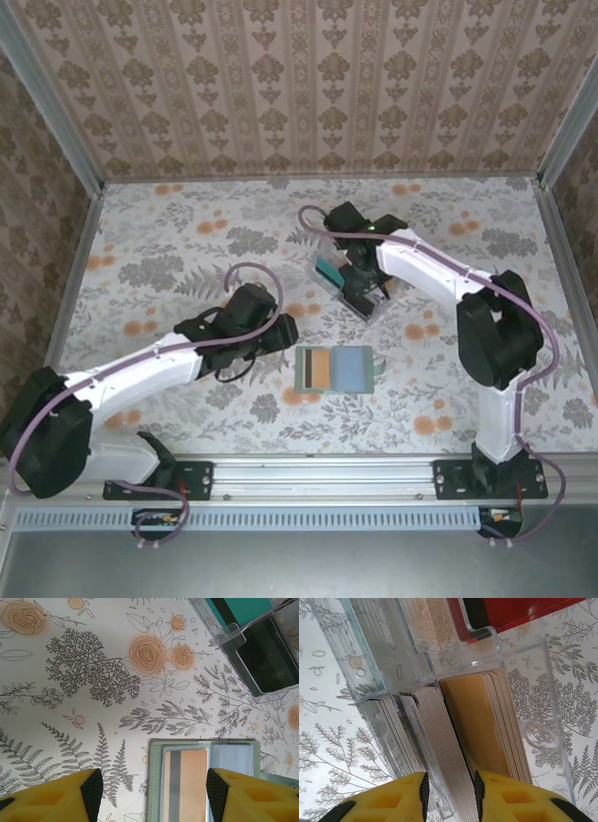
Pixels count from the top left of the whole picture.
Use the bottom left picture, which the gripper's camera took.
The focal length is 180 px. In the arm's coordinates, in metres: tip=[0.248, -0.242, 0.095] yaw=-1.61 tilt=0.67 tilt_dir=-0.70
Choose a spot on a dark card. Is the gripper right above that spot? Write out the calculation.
Dark card: at (271, 656)
Where the gripper would land: (115, 753)
Gap right in the picture ≈ 0.166 m
Gap up in the picture ≈ 0.100 m
Picture right, in the arm's axes = (cos(yaw), sin(yaw)) = (cos(-1.61), sin(-1.61)) = (-0.039, -0.999)
Picture up, in the arm's axes = (-sin(yaw), cos(yaw)) = (0.999, -0.039)
Move = gap right × picture right + gap up × picture up = 0.166 × (-0.039, -0.999) + 0.100 × (0.999, -0.039) = (0.093, -0.170) m
Goal = tip + move = (0.248, -0.242) + (0.093, -0.170) = (0.341, -0.412) m
Length of the move = √(0.093² + (-0.170)²) = 0.194 m
Lined up (within 0.02 m)? 0.194 ≥ 0.02, so no
